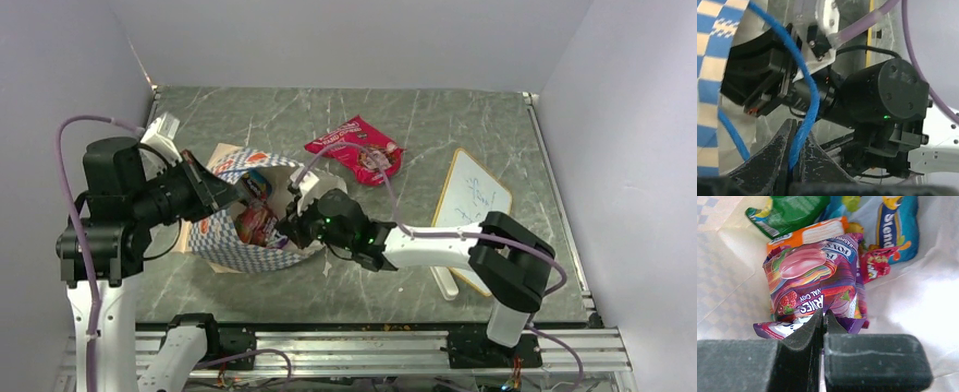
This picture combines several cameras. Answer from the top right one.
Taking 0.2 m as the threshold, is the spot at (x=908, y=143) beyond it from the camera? Yes
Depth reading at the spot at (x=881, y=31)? 0.776 m
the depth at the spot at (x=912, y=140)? 0.355 m
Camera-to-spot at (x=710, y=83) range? 0.153 m
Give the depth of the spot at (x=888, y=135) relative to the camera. 0.349 m
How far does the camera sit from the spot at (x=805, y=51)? 0.263 m
